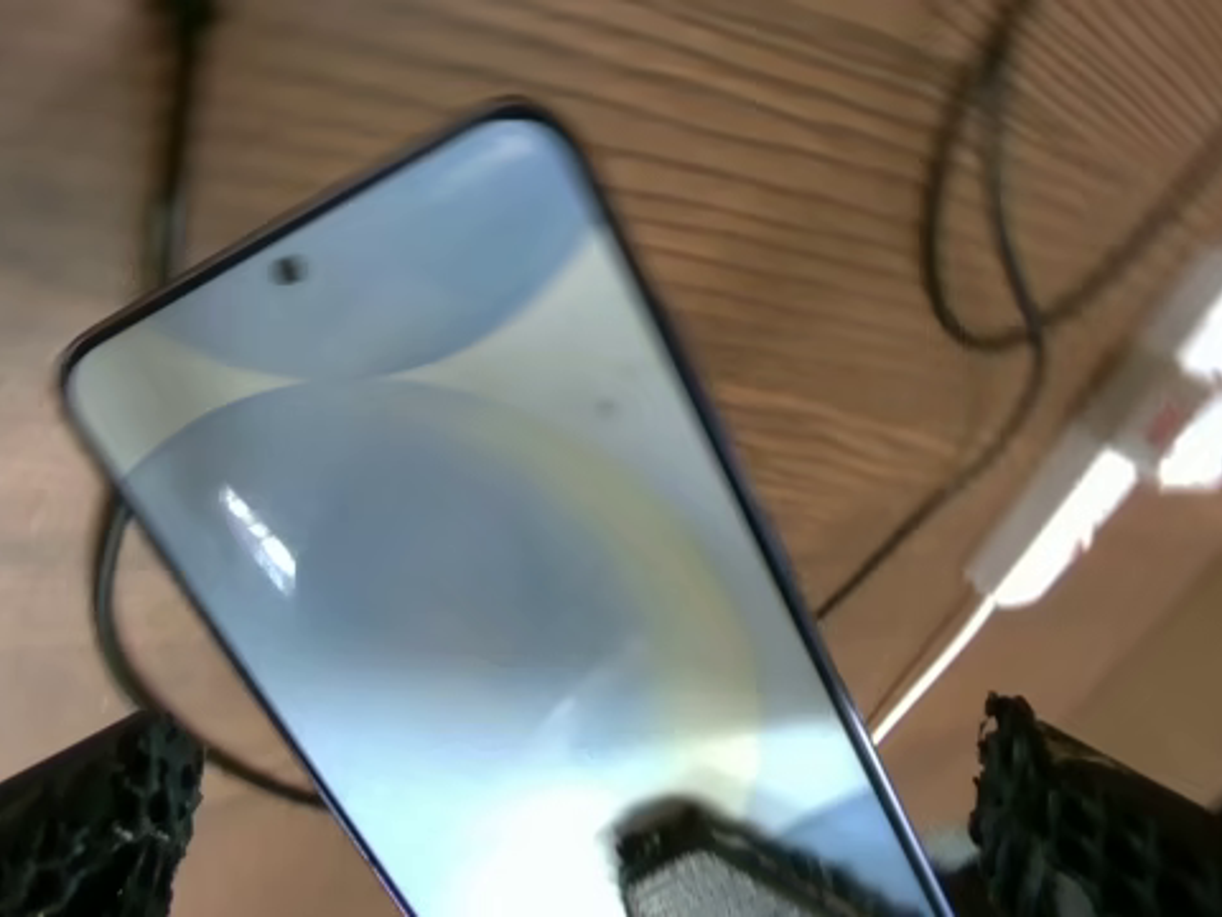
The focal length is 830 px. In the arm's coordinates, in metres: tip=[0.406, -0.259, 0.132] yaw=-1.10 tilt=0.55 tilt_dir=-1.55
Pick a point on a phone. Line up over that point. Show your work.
Phone: at (393, 416)
Spot straight below the gripper: (522, 643)
Gap right in the image ~ -0.007 m
Gap up in the image ~ 0.027 m
Image right, in the arm's axes = (cos(yaw), sin(yaw)) = (cos(-1.10), sin(-1.10)) = (0.454, -0.891)
Image up, in the arm's axes = (-sin(yaw), cos(yaw)) = (0.891, 0.454)
Move = gap right * image right + gap up * image up = -0.007 * (0.454, -0.891) + 0.027 * (0.891, 0.454) = (0.021, 0.018) m
Goal = tip + move = (0.406, -0.259) + (0.021, 0.018) = (0.427, -0.241) m
Length of the move = sqrt(0.021**2 + 0.018**2) = 0.028 m
Lined up before the move (within 0.02 m)? 0.028 >= 0.02, so no
